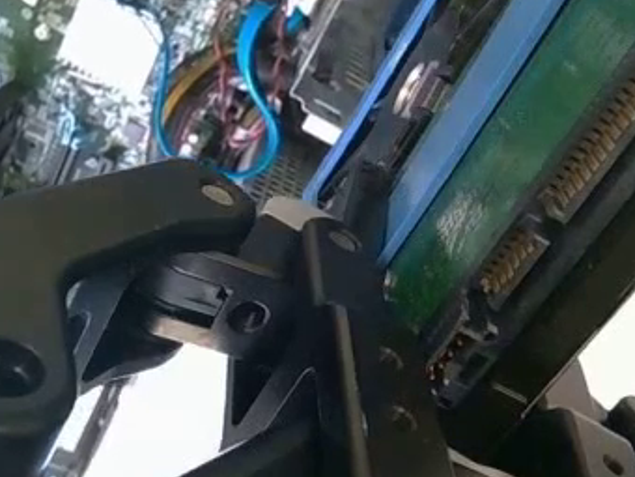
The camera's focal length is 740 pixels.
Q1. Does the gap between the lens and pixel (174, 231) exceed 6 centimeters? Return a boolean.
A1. True

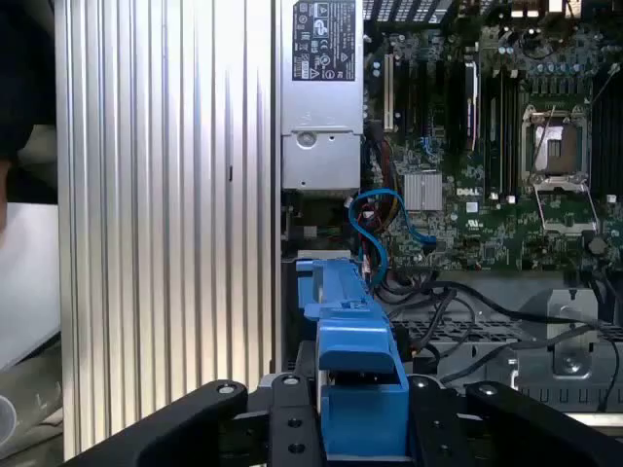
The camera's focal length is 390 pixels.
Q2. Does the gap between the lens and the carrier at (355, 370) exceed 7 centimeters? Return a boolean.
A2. True

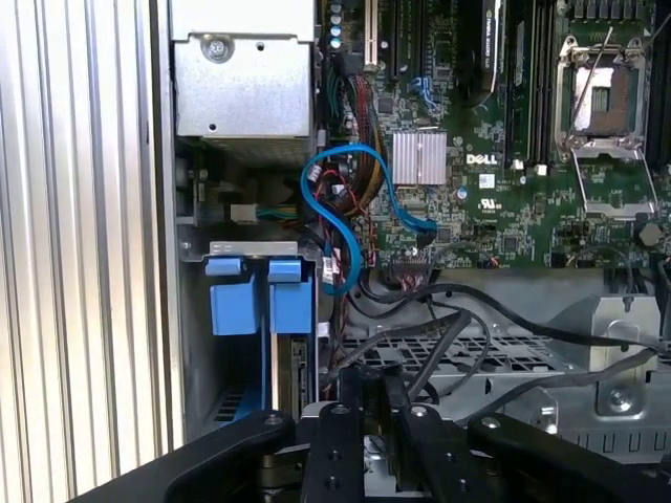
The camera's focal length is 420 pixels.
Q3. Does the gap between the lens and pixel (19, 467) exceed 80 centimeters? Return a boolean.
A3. False

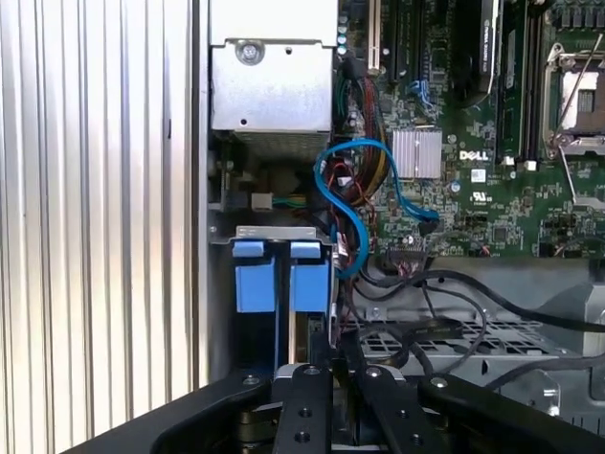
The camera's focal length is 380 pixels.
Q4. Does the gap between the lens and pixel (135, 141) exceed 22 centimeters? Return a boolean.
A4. True

